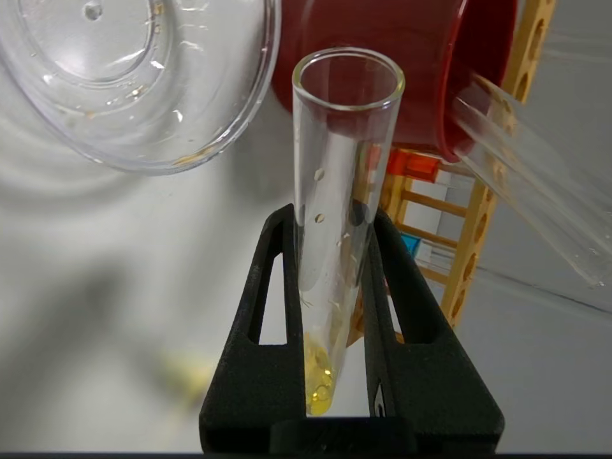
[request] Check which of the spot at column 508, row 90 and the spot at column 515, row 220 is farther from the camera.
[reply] Of the spot at column 508, row 90 and the spot at column 515, row 220, the more remote from the camera is the spot at column 515, row 220.
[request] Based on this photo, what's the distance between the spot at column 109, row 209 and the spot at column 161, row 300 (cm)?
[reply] A string stretched from the spot at column 109, row 209 to the spot at column 161, row 300 would measure 5.3 centimetres.
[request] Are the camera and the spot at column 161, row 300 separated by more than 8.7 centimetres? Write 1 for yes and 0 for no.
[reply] 1
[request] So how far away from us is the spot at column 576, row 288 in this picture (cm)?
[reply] The picture puts the spot at column 576, row 288 at a depth of 43.8 centimetres.
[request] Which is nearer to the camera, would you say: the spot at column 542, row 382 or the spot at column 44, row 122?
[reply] When the spot at column 542, row 382 and the spot at column 44, row 122 are compared by distance to the camera, the closer is the spot at column 44, row 122.
